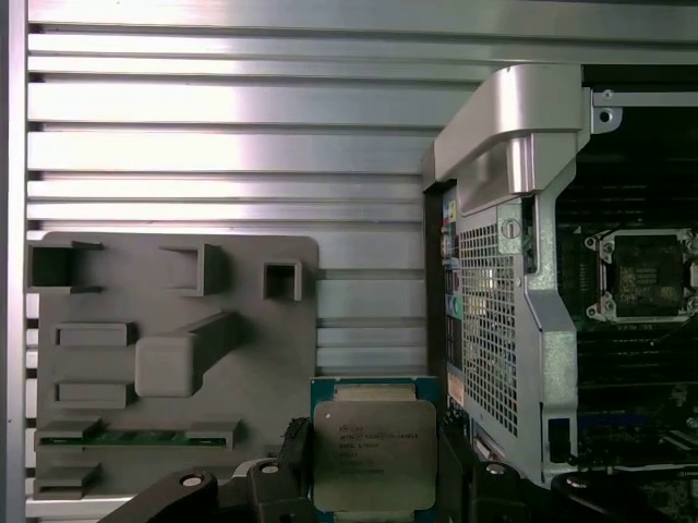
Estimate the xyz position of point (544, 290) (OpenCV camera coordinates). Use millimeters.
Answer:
(93, 11, 204)

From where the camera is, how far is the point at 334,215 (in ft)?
1.166

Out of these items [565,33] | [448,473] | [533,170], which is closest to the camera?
[448,473]

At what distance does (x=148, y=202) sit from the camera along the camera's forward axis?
1.147ft

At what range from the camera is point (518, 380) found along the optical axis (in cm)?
21.3

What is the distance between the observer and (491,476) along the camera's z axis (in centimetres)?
10.9

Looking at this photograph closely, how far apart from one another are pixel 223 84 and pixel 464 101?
0.200 metres

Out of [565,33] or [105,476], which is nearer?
[105,476]

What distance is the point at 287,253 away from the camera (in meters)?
0.350

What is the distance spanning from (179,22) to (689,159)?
427 millimetres

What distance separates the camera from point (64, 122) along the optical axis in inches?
13.73

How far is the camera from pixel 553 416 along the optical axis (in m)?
0.190

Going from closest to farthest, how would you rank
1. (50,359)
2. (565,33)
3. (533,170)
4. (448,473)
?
(448,473), (533,170), (50,359), (565,33)

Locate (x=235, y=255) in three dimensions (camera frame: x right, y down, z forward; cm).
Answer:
(-9.0, -1.0, 34.7)

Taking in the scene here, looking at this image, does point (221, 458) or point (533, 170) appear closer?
point (533, 170)

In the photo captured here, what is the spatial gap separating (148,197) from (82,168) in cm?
5.9

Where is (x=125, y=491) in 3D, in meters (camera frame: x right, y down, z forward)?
(-0.176, 0.179, 0.340)

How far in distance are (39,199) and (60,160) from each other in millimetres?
36

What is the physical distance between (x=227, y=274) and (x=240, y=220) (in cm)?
4.5

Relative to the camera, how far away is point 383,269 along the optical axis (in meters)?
0.357

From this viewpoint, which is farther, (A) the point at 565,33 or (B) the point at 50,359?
(A) the point at 565,33

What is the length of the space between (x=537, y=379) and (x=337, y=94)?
270mm

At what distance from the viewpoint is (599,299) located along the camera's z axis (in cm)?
34.3
